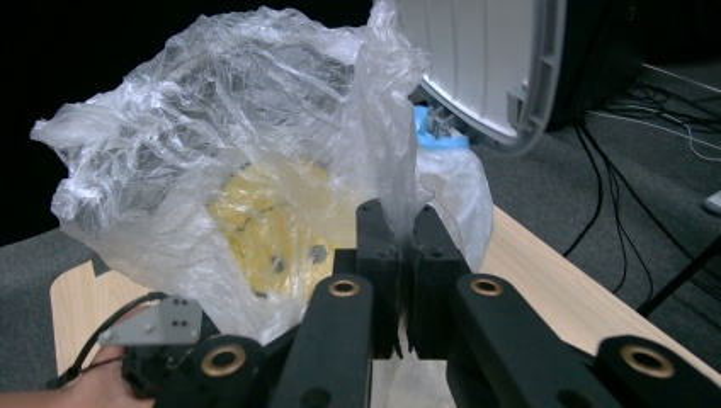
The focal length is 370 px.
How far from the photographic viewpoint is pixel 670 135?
5.467ft

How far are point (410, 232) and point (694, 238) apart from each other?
1650mm

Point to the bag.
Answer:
[230, 170]

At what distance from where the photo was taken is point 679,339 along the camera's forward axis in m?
1.036

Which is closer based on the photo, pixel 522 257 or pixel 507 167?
pixel 522 257

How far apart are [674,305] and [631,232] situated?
287 millimetres

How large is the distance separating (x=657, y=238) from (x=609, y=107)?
2.725 feet

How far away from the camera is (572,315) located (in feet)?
1.460

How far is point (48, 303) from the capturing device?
3.811ft

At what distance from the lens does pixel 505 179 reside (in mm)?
1516

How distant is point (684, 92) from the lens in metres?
1.787

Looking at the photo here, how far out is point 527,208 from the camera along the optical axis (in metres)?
1.407

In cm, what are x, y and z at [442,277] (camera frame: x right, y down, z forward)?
(1.7, 1.5, 7.6)

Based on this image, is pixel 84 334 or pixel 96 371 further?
pixel 84 334

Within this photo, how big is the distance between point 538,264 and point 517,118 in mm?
344

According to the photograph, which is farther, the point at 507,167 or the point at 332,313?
the point at 507,167

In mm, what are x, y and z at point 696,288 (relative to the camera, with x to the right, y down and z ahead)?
(1046, 263, 1142)

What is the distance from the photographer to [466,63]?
25.3 centimetres
